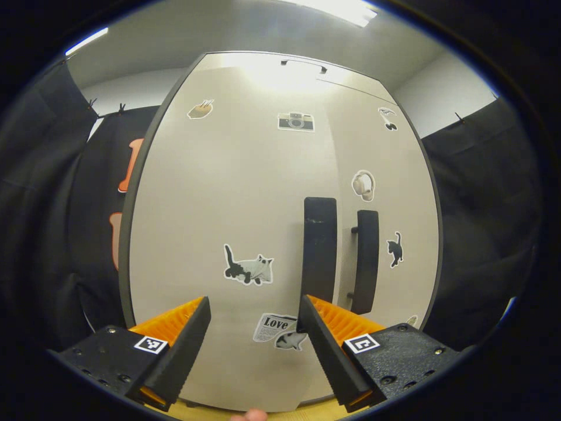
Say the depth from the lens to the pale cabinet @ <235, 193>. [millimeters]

Approximately 208 mm.

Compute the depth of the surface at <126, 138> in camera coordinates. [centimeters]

Approximately 46.1 cm.

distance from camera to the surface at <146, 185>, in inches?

Approximately 7.4 in.

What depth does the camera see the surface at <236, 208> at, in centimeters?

Approximately 20.4 cm.

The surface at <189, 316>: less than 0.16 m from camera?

Yep.

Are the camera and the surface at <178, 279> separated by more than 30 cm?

Nope.

